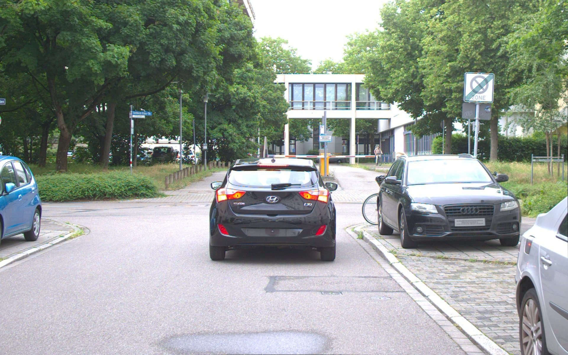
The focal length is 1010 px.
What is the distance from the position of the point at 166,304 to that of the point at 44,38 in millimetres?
32827

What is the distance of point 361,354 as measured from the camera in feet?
25.3

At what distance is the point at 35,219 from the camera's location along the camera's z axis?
17484 mm

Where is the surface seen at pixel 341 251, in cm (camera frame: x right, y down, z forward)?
(92, 120, 1566)

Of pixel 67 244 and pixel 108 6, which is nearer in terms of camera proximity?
pixel 67 244

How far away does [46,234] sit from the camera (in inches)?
724

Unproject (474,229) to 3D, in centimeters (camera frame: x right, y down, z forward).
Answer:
(282, 81, 1489)

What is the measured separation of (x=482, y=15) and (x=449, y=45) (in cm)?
239

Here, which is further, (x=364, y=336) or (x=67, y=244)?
(x=67, y=244)

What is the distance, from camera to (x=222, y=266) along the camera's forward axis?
44.6 feet

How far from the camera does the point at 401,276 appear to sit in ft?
41.9

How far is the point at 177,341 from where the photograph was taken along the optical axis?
826 cm

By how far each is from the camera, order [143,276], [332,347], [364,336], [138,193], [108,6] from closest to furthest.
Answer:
[332,347], [364,336], [143,276], [138,193], [108,6]

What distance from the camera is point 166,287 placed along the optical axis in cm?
1163

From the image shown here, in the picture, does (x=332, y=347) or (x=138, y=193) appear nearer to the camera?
(x=332, y=347)

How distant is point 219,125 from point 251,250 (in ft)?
172

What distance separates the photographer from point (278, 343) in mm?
8189

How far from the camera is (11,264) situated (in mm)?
14799

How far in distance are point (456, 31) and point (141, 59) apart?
65.5 ft

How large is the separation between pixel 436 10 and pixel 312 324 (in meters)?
50.6

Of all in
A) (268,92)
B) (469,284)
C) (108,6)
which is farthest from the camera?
(268,92)

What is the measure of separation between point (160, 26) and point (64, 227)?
1774 cm

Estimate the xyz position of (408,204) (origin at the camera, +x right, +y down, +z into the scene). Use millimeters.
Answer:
(1973, 481, 15819)
